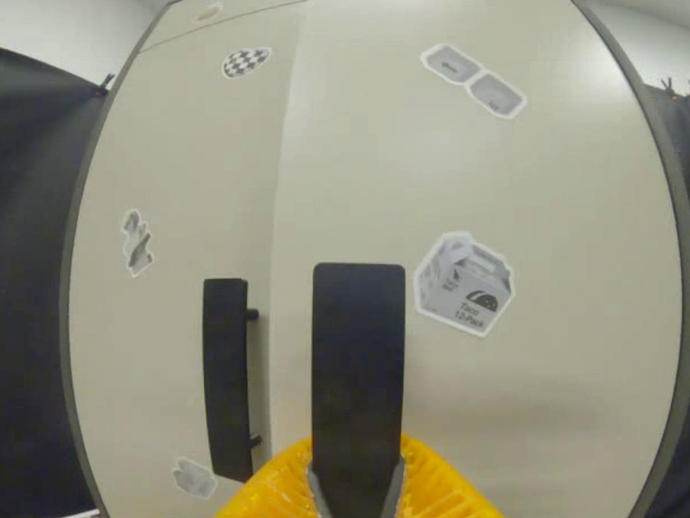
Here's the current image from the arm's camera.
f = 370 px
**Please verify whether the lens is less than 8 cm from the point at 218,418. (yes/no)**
No

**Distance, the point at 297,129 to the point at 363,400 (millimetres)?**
About 145 mm.

